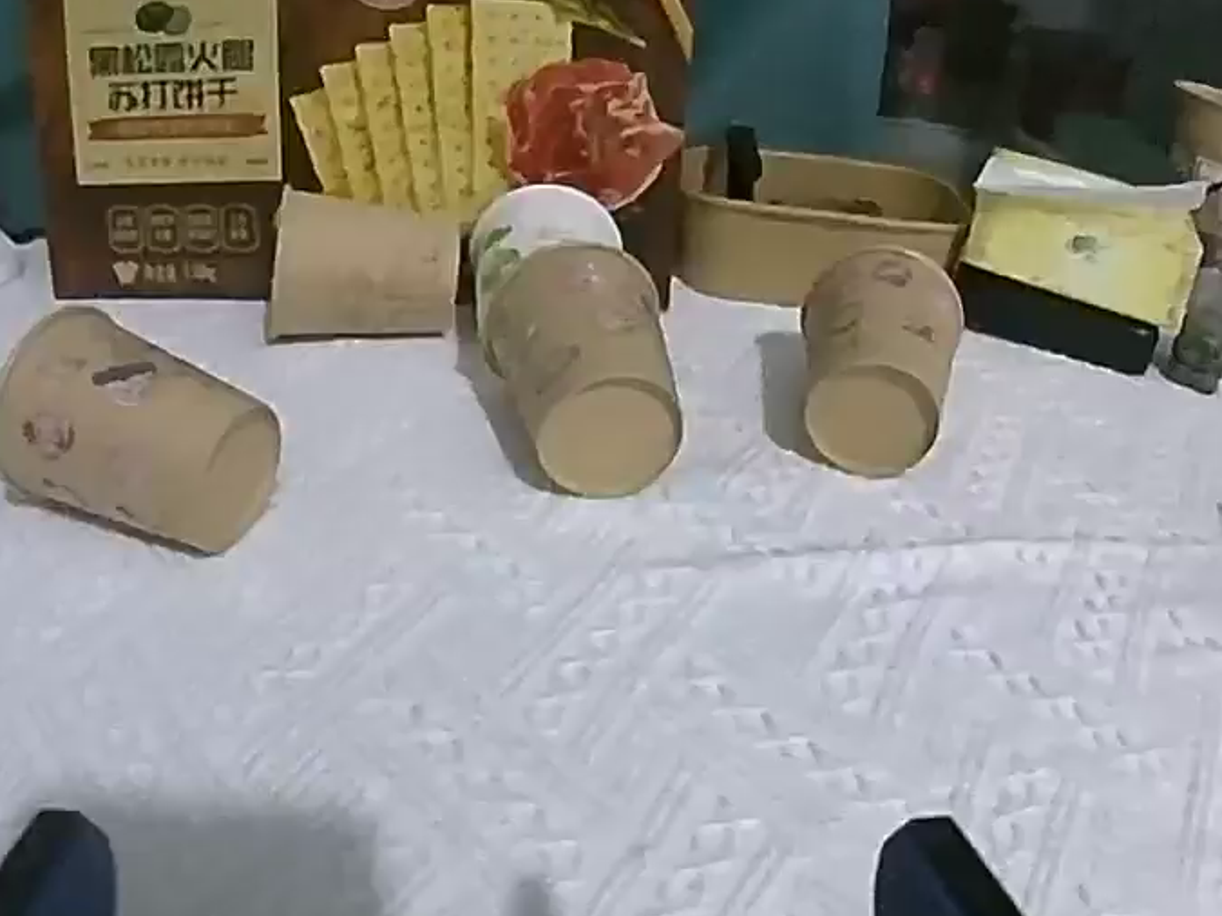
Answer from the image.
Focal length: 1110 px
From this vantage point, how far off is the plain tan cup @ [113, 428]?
346 millimeters.
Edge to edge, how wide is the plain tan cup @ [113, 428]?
60 millimeters.
